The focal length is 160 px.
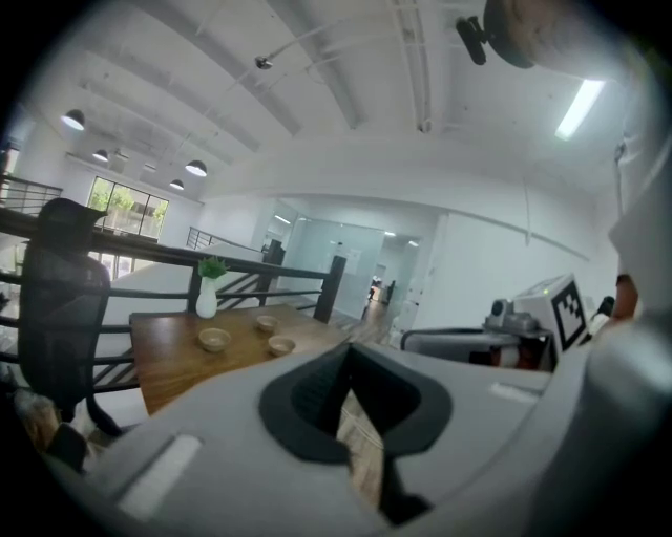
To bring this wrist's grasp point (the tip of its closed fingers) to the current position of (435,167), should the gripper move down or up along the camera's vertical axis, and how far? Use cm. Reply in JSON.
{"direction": "up", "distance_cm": 140.6}

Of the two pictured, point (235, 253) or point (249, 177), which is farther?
point (249, 177)

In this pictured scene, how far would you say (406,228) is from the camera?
374.1 centimetres

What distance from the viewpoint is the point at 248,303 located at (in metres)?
2.619

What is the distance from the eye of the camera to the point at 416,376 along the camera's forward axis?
0.058m

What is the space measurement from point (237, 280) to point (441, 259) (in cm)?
301.7

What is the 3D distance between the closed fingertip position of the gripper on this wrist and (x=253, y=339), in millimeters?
738

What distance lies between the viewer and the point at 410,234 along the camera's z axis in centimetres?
368.3

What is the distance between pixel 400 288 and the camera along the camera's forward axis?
13.769 ft

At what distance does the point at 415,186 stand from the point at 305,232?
3884mm

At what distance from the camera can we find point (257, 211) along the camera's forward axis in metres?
3.358

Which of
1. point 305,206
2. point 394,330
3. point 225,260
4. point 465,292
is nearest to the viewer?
point 225,260

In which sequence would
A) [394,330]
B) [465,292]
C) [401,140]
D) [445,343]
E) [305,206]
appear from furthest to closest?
1. [305,206]
2. [394,330]
3. [401,140]
4. [465,292]
5. [445,343]

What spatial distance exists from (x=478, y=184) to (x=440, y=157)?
2.110ft

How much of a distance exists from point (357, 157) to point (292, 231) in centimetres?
306.6

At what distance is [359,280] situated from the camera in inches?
167.21

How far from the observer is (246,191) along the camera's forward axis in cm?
344.4

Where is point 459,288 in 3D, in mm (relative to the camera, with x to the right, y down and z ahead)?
(1345, 260, 1593)

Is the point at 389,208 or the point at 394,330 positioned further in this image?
the point at 389,208

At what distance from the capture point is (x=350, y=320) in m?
3.815

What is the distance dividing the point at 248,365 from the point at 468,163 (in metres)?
2.919

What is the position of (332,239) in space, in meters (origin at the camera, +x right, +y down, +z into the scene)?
(-0.326, -0.810, 4.685)

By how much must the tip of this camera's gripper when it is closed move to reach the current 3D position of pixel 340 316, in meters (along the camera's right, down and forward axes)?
(-0.072, 1.219, 3.831)

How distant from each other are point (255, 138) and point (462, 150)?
4.642m

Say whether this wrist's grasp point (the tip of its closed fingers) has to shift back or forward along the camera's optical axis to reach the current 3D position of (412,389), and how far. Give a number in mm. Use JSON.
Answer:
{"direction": "back", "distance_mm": 57}

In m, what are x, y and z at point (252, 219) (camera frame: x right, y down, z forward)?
(-2.155, -1.118, 3.387)

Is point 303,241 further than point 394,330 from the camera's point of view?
Yes
